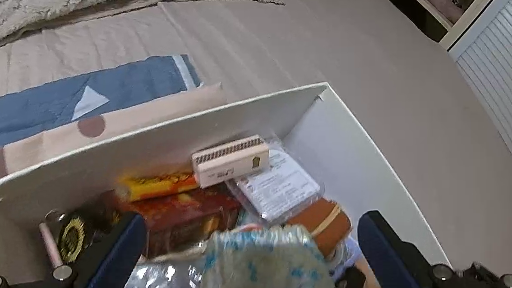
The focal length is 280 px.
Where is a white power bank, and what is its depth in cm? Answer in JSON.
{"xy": [230, 160], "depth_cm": 19.7}
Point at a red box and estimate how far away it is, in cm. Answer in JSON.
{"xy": [180, 216], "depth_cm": 17.1}
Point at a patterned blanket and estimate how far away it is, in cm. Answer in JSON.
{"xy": [27, 117], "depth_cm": 20.8}
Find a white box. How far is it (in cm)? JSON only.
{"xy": [207, 121], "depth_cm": 17.5}
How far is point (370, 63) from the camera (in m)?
0.509
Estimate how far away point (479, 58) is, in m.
0.636
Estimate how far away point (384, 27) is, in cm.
64.6
